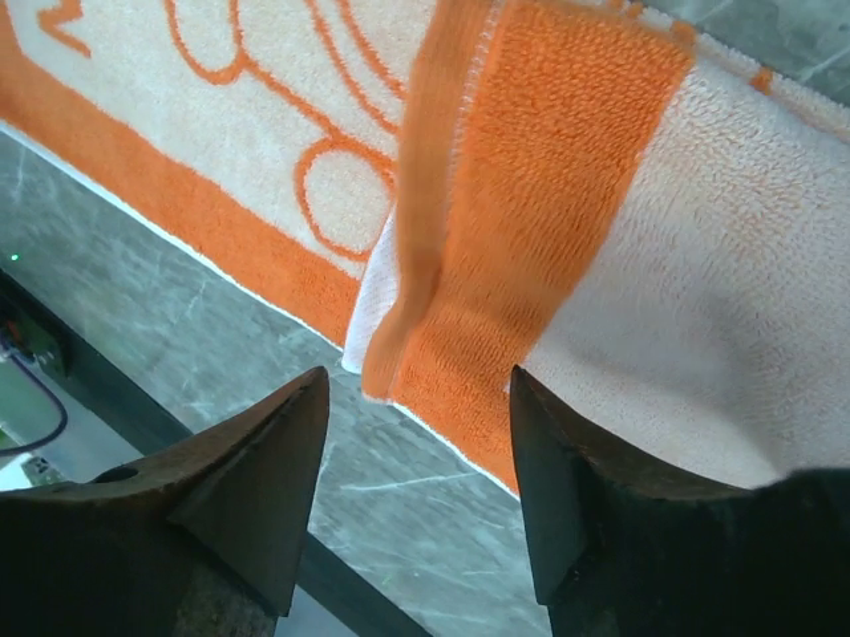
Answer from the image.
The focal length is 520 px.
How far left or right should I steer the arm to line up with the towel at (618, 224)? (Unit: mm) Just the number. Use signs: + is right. +56
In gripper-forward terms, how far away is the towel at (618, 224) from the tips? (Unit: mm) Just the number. 31
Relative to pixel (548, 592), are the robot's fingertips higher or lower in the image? higher
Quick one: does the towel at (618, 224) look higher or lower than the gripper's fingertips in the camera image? higher
